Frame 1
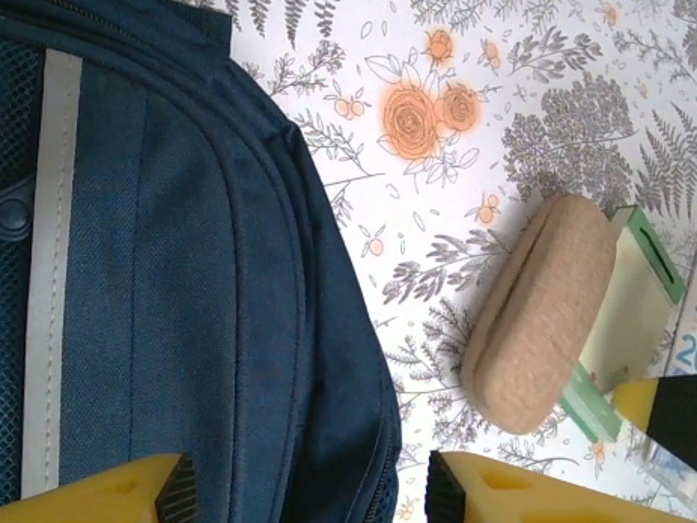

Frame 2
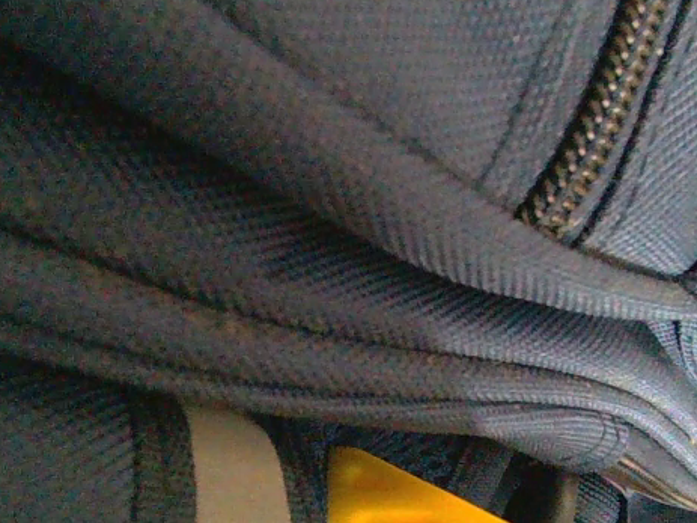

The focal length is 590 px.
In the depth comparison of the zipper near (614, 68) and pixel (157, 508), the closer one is pixel (157, 508).
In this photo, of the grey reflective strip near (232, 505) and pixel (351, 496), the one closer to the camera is the grey reflective strip near (232, 505).
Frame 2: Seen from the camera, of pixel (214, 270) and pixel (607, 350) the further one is pixel (607, 350).
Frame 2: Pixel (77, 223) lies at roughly 5 centimeters from the camera.
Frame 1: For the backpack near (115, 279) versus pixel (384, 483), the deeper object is pixel (384, 483).
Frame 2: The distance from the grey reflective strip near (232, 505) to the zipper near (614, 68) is 7 centimeters.
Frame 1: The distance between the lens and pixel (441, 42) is 36 centimeters.
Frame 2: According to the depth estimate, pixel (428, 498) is 7 centimeters from the camera.
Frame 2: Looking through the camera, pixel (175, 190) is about 6 centimeters away.
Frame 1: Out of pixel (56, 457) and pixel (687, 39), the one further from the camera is pixel (687, 39).
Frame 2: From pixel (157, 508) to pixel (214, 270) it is 2 centimeters.
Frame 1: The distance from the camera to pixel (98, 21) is 17 centimeters.
